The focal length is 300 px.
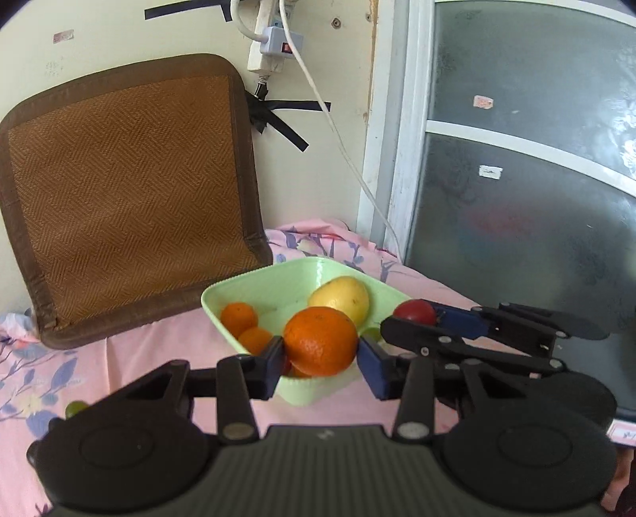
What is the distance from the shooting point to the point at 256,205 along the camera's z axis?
0.44 meters

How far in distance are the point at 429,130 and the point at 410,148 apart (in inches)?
1.99

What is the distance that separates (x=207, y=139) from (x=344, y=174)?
0.967ft

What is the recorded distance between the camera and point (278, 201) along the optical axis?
19.43 inches

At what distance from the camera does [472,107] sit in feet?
1.28

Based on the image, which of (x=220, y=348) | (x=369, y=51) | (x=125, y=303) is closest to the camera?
(x=220, y=348)

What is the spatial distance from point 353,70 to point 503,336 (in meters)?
0.53

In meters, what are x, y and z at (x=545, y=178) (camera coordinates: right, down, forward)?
(0.328, -0.142, 0.336)

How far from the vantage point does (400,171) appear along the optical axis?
0.53 m

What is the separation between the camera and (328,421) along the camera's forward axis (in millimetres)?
215

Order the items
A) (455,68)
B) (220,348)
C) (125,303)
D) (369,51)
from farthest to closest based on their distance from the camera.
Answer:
(369,51), (455,68), (125,303), (220,348)

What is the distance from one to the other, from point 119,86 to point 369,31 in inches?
18.71

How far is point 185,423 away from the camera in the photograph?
0.187 feet

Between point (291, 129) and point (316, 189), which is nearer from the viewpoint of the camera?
point (291, 129)

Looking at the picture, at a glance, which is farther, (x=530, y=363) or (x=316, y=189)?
(x=316, y=189)

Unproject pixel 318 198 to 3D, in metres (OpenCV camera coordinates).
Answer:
(-0.012, -0.143, 0.550)

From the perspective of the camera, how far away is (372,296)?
327 millimetres

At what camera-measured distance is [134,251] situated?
1.133 ft

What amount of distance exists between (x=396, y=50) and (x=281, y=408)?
616 mm

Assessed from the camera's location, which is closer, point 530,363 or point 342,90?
point 530,363

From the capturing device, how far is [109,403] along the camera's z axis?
58mm

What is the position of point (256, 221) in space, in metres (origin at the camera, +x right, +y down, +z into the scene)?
(-0.108, -0.082, 0.454)

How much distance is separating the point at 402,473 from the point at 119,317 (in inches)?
14.57
